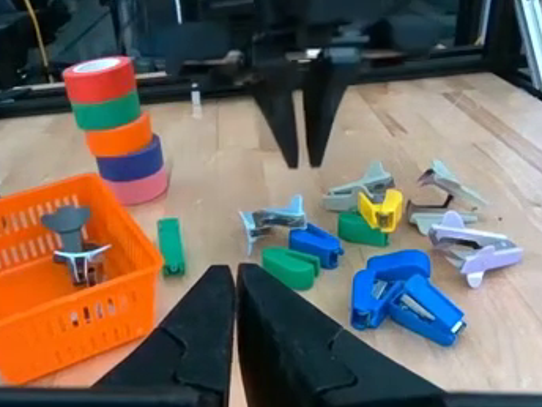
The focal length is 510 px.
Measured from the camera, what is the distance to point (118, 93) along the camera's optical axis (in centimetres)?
39.6

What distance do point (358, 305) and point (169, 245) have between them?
0.440ft

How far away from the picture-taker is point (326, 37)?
338 millimetres

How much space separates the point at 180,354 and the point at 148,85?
2.343 ft

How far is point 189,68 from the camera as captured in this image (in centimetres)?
34.3

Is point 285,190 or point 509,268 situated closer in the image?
point 509,268

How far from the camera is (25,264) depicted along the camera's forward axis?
1.192ft

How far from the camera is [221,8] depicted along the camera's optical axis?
1.073 ft

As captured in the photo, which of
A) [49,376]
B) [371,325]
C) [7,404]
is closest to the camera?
[7,404]

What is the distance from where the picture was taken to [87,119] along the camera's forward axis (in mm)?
399

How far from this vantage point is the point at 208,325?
7.4 cm

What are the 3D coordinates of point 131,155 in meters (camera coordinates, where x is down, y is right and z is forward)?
(-0.041, -0.120, 0.425)

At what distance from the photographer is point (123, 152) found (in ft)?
1.381

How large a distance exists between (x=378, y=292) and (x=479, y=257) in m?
0.068

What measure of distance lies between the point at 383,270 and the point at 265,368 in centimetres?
25.3

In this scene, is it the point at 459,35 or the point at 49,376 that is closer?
the point at 49,376

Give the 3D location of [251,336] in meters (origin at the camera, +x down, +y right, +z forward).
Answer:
(0.022, -0.004, 0.087)

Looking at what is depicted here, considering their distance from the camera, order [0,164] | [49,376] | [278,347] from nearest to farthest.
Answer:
[278,347] < [49,376] < [0,164]

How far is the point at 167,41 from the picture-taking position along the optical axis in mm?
324

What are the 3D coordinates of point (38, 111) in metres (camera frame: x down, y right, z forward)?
(-0.136, -0.340, 0.702)

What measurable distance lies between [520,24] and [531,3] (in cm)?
2.5

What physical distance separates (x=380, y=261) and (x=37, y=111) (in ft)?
1.893

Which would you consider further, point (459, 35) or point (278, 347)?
point (459, 35)
